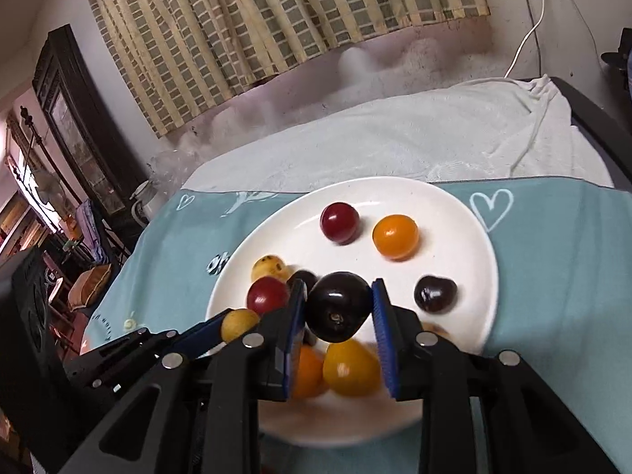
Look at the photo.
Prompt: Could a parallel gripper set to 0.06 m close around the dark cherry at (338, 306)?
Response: yes

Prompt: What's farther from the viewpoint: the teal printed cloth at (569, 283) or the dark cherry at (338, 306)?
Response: teal printed cloth

